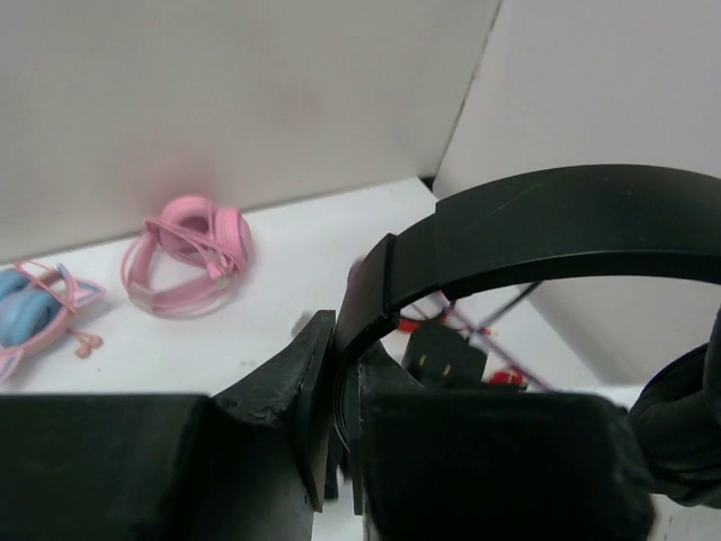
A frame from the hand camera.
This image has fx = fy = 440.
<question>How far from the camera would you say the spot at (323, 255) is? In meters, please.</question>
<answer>Depth: 0.847 meters.</answer>
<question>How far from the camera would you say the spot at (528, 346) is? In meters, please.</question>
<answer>Depth: 0.813 meters.</answer>
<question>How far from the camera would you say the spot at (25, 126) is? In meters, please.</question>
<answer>Depth: 0.555 meters.</answer>
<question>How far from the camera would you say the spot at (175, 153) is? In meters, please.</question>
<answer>Depth: 0.692 meters.</answer>
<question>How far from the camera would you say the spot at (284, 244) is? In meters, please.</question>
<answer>Depth: 0.845 meters.</answer>
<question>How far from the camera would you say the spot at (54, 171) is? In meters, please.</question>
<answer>Depth: 0.618 meters.</answer>
